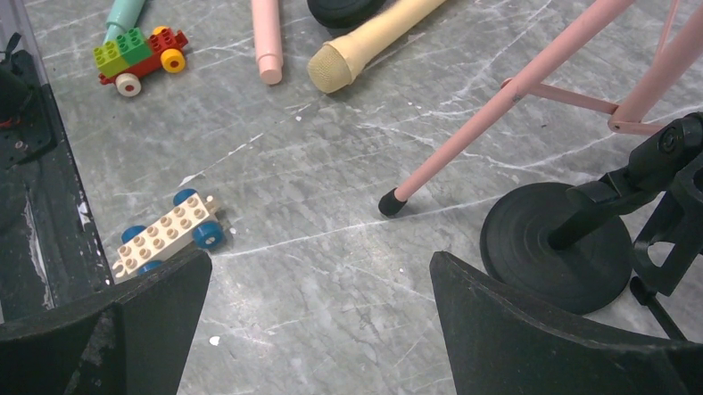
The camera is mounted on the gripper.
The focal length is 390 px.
Question: left or right of the gripper, the yellow microphone seen at [347, 53]?
Answer: Right.

Question: If you want to line up with the pink microphone seen at [268, 44], is it a left or a right move?
Answer: Left.

Question: Sideways, where's the stand seen at [557, 249] compared to the fingertips?
Answer: Right 0.187 m.

Question: Can you tell how far the stand seen at [557, 249] is from the camera?
Answer: 0.310 m.

